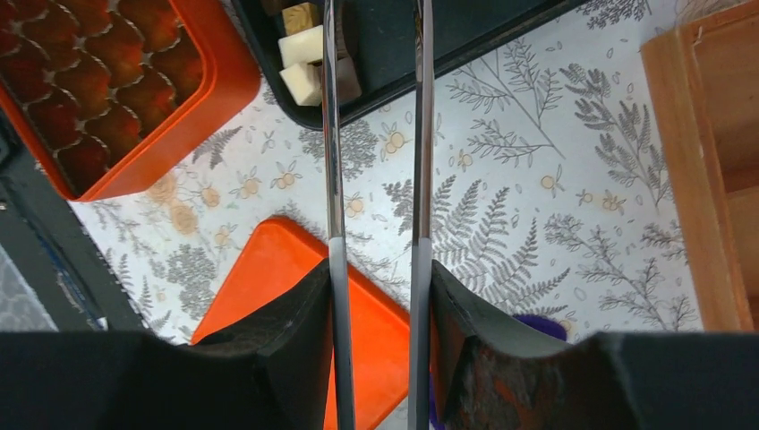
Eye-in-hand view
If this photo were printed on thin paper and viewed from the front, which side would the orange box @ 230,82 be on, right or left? left
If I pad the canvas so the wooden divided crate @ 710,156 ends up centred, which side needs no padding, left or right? left
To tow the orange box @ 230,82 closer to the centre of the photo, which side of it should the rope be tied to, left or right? right
